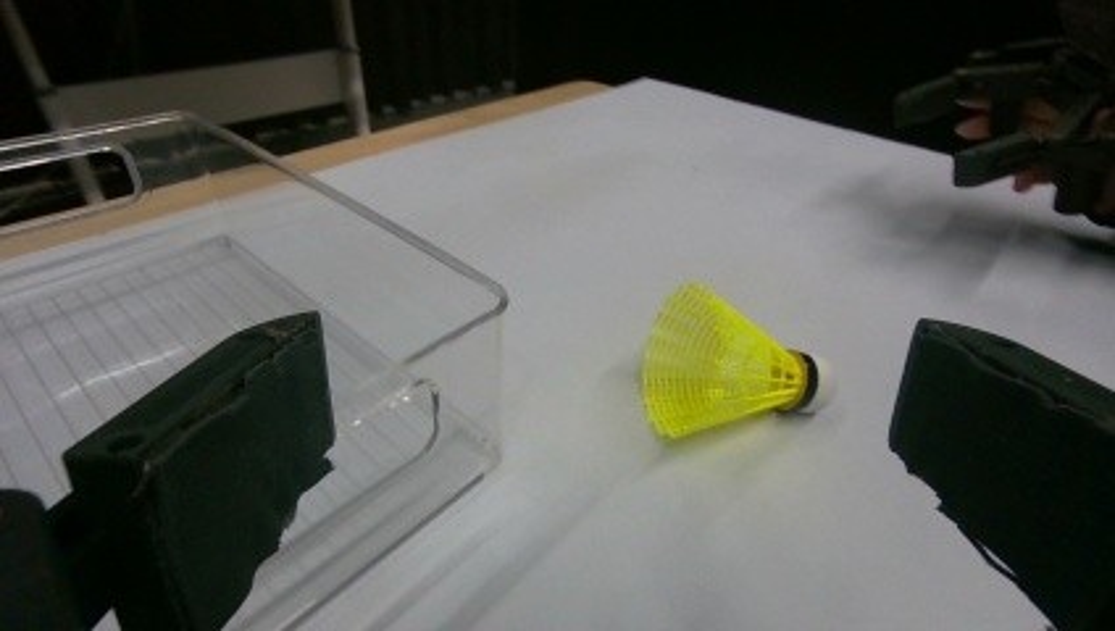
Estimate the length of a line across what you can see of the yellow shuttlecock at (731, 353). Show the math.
Actual span ≈ 4.9 cm
Edges: (721, 299), (743, 415)
Span in pixels = √((743 − 721)² + (415 − 299)²) = 118 px
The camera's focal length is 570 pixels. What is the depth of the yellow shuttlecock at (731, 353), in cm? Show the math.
Depth = focal length × actual span / span in pixels = 570 × 4.9 / 118 = 23.7 cm
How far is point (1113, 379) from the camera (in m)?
0.292
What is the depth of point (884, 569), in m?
0.201
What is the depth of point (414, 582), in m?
0.188
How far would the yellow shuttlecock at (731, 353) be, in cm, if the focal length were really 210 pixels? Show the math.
Depth = focal length × actual span / span in pixels = 210 × 4.9 / 118 = 8.7 cm
